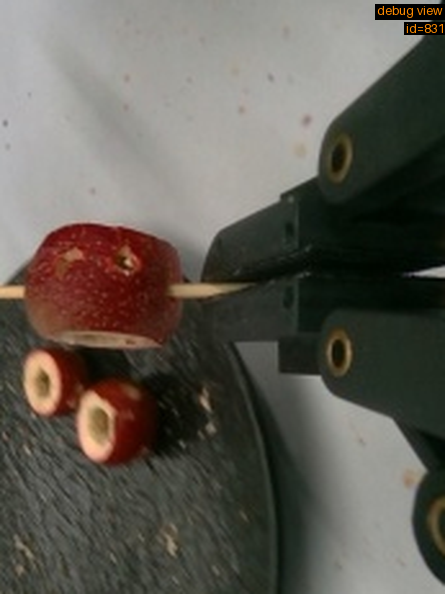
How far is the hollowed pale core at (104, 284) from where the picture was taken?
The camera sees the hollowed pale core at (104, 284) at a depth of 84 mm.
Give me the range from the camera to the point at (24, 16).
Seen from the camera, the point at (24, 16) lies at a depth of 322 mm.
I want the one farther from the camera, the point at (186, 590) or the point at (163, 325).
Of the pair the point at (186, 590) and the point at (163, 325), the one farther out is the point at (186, 590).
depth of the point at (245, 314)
Along the camera's viewing axis, the point at (245, 314) is 91 mm out.
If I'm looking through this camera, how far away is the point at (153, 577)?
The point at (153, 577) appears at a camera distance of 192 mm.
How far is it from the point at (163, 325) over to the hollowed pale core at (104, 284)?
The real-world distance between the point at (163, 325) and the hollowed pale core at (104, 284) is approximately 15 mm.
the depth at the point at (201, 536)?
The camera is separated from the point at (201, 536) by 177 mm.
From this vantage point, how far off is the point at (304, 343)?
The camera is separated from the point at (304, 343) by 84 mm.
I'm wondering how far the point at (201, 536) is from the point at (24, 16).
The distance separating the point at (24, 16) and the point at (201, 536) is roughly 293 mm.
